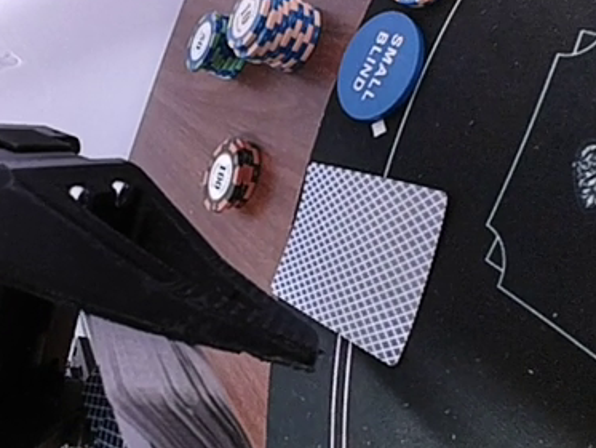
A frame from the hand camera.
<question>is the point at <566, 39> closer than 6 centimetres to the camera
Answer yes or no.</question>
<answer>No</answer>
